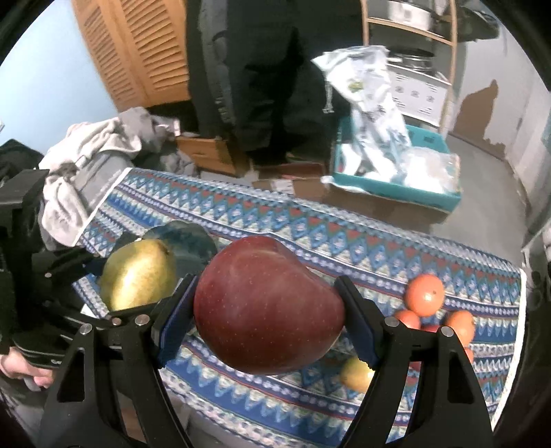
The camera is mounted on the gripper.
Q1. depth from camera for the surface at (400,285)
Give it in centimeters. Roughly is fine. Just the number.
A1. 29

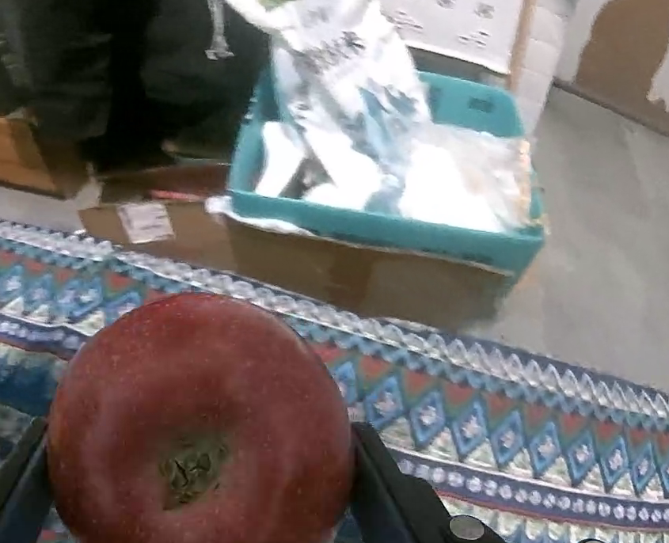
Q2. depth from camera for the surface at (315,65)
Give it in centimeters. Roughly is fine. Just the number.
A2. 47

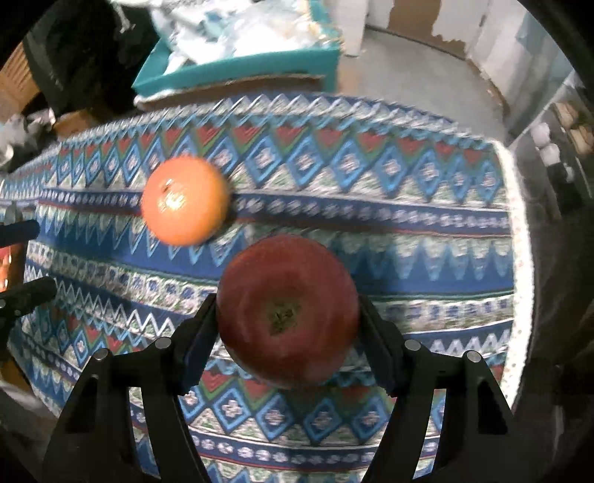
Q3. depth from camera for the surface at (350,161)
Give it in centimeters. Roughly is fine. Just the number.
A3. 18

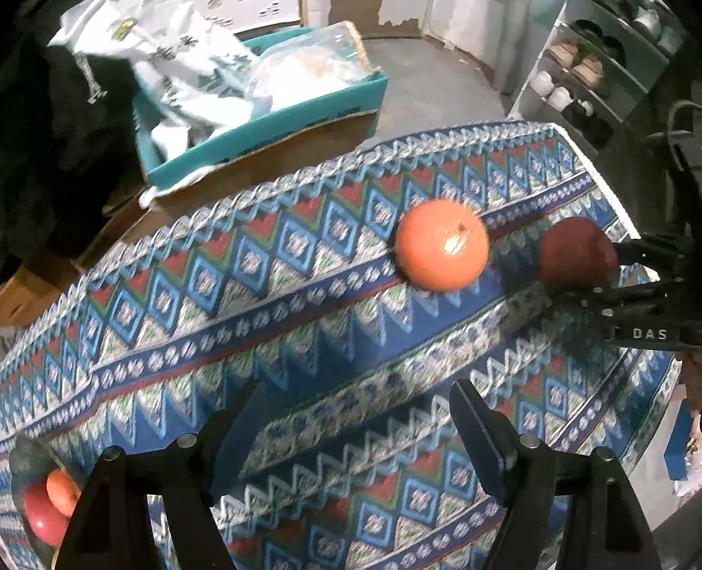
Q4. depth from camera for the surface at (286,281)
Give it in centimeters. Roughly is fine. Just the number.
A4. 21

